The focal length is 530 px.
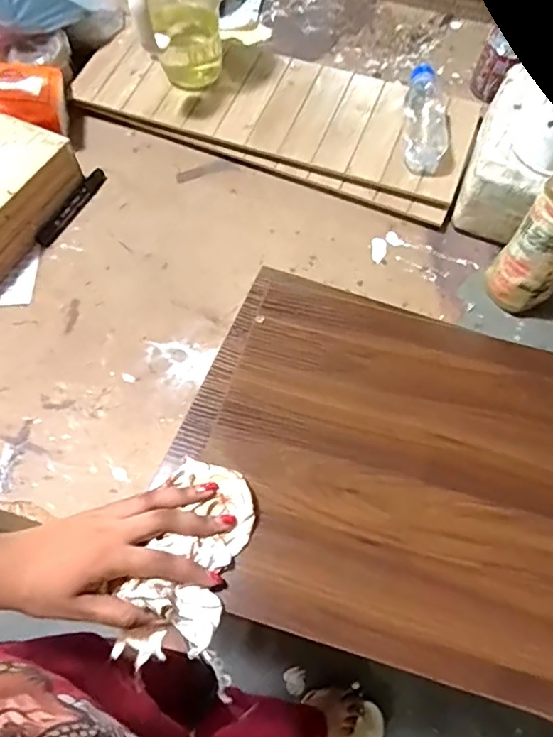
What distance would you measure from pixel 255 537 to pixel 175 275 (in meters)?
0.33

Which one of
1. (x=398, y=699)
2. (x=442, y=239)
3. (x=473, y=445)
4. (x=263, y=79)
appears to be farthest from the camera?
(x=398, y=699)

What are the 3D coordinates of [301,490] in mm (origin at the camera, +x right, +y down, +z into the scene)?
(22, 108, 472)

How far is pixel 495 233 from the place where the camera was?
63.3 cm

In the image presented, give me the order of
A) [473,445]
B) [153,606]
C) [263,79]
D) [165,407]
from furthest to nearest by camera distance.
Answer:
[263,79], [165,407], [473,445], [153,606]

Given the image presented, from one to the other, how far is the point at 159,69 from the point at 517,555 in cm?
73.2

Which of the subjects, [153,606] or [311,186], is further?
[311,186]

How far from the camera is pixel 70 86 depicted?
72.9 cm

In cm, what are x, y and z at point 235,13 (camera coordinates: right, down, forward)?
(-6.3, -54.7, 82.2)

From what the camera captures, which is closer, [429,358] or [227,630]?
[429,358]

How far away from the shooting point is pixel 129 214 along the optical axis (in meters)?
0.68

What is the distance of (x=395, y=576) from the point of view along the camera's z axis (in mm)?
441

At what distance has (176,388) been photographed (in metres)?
0.57

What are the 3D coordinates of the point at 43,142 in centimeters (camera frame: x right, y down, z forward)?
(-27.9, -27.0, 63.9)

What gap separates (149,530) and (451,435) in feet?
0.91

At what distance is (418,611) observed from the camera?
427mm

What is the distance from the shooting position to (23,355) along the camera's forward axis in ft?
1.89

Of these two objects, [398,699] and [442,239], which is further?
[398,699]

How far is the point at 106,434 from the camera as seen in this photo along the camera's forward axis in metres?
0.54

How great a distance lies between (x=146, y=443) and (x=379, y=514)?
237mm

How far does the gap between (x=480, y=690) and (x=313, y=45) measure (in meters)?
0.83

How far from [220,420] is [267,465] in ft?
0.21

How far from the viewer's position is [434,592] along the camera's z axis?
434 millimetres
